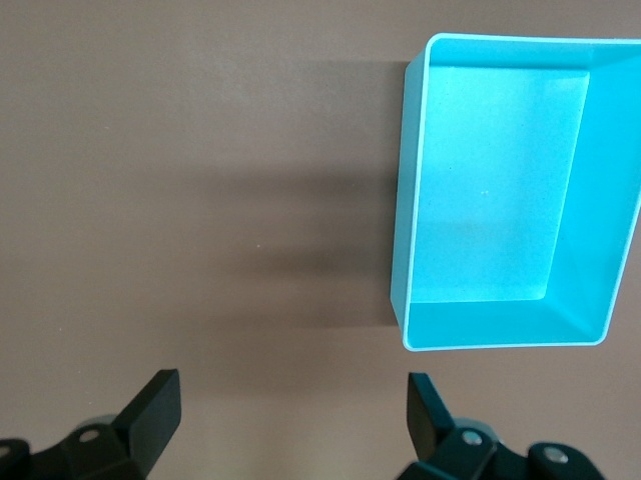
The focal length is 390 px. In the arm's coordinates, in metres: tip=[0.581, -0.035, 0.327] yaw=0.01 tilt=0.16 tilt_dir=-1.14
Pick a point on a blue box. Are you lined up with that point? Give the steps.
Blue box: pixel (519, 169)
Spot straight below the gripper: (293, 220)
Error right in the image ~ 0.287 m
Error up in the image ~ 0.059 m
Image right, in the arm's axes = (cos(yaw), sin(yaw)) = (cos(0.01), sin(0.01)) = (1.000, 0.010)
Image up, in the arm's axes = (-sin(yaw), cos(yaw)) = (-0.010, 1.000)
Move = error right * image right + error up * image up = 0.287 * (1.000, 0.010) + 0.059 * (-0.010, 1.000) = (0.286, 0.062) m
Target = tip + move = (0.581, -0.035) + (0.286, 0.062) = (0.867, 0.027) m
Length of the move = sqrt(0.286**2 + 0.062**2) = 0.293 m
Lined up (within 0.02 m)? 0.293 >= 0.02, so no
